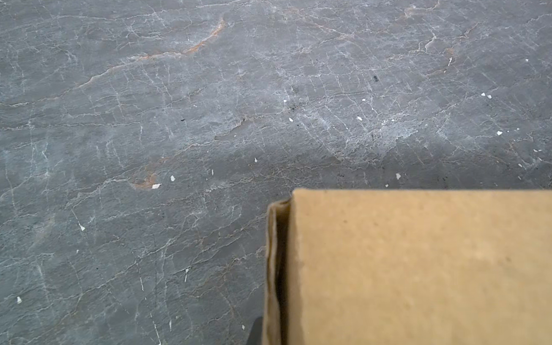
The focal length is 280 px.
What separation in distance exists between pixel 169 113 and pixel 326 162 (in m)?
0.158

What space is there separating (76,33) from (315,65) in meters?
0.271

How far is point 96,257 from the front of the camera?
20.9cm

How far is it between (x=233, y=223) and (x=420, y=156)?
0.190 metres

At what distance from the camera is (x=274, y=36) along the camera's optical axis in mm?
349

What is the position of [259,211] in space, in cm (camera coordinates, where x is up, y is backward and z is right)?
(-3.0, -23.5, -1.3)

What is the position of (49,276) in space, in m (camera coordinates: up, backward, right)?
(-0.068, -0.201, -0.157)

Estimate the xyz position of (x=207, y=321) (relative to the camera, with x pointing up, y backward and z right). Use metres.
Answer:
(-0.094, -0.193, -0.046)

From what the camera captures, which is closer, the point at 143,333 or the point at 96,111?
the point at 143,333

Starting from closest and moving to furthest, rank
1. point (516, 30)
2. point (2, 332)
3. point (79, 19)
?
point (2, 332) → point (79, 19) → point (516, 30)

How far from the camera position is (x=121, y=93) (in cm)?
28.6

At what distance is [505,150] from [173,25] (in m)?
0.390

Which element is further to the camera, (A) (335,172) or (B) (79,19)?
(B) (79,19)

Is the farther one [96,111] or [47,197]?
[96,111]

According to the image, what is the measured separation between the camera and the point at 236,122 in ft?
0.916

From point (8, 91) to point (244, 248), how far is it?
0.270 metres

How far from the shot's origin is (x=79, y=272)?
0.203 m

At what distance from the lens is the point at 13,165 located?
0.240 metres

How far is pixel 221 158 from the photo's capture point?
257mm

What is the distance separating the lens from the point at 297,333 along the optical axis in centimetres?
5.4

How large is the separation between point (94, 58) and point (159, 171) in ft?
0.512

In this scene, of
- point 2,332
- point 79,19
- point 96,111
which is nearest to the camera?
point 2,332

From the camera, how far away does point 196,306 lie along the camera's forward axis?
19.8cm
